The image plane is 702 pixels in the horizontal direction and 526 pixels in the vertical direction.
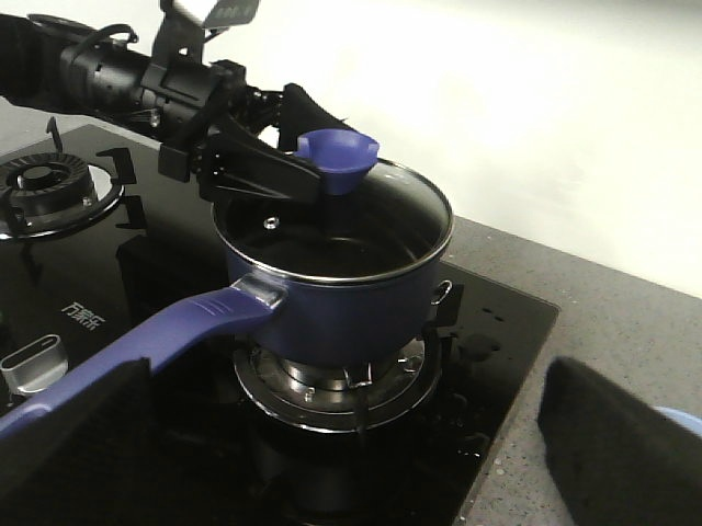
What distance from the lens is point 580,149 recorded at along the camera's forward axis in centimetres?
54.9

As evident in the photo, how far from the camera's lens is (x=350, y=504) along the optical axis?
1.187ft

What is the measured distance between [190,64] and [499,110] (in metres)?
0.344

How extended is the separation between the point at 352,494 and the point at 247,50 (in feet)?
1.838

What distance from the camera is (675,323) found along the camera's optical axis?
510 millimetres

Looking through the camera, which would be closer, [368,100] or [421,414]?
[421,414]

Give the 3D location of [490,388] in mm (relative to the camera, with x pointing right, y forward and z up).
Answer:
(110, 437, -111)

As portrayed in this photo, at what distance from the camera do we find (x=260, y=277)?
34.1cm

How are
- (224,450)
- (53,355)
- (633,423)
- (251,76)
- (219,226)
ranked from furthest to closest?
(251,76) → (53,355) → (224,450) → (219,226) → (633,423)

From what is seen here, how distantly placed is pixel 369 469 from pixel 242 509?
0.089 metres

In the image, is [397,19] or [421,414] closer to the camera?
[421,414]

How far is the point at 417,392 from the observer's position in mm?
425

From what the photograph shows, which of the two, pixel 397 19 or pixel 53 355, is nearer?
pixel 53 355

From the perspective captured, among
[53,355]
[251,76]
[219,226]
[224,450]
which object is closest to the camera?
[219,226]

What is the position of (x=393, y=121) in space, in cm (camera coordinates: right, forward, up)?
(4.5, 64.3, 15.6)

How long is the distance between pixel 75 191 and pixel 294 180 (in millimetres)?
423

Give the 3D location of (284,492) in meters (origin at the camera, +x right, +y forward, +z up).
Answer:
(-0.048, 0.369, -0.165)

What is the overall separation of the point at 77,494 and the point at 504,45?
1.809 feet

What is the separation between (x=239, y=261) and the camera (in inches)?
13.65

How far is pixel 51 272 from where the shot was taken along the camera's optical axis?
557 millimetres

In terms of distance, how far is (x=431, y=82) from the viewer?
59.5 centimetres

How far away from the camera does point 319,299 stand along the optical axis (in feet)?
1.102

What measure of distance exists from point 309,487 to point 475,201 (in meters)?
0.391
